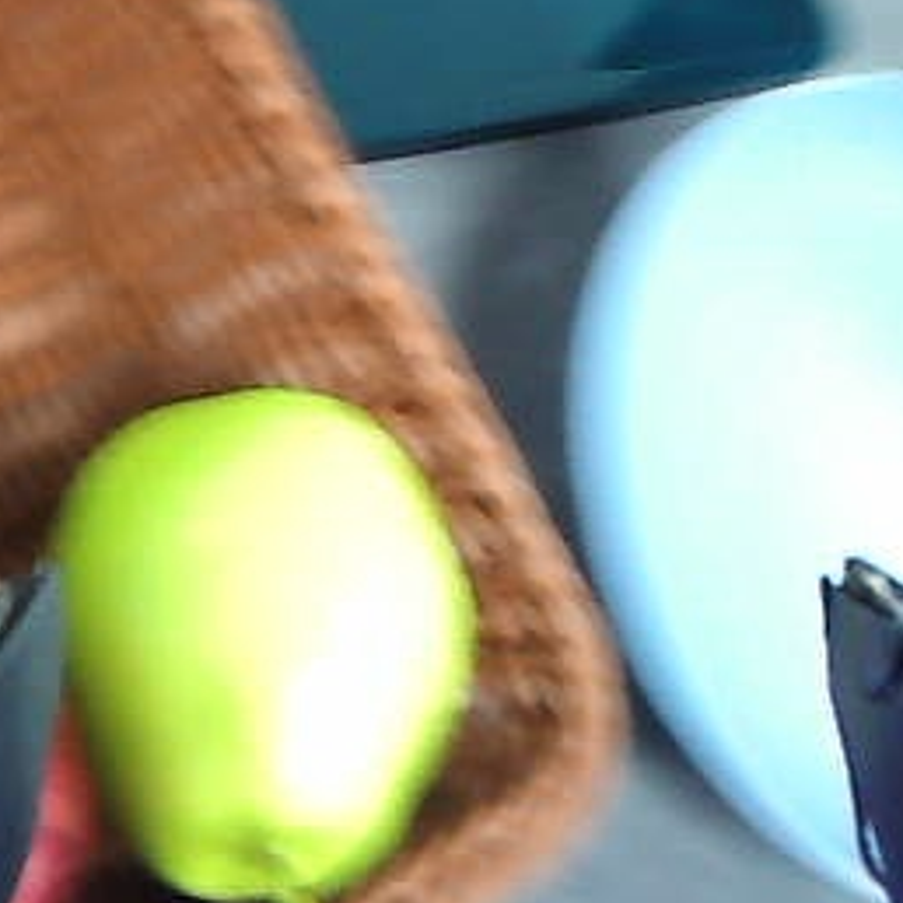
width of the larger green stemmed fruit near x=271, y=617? Roughly 7.5 centimeters
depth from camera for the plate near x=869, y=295 Roughly 49.3 centimeters
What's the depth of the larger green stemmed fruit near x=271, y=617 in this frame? Roughly 24.9 centimeters
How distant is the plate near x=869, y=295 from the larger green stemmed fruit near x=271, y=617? Roughly 29.5 centimeters
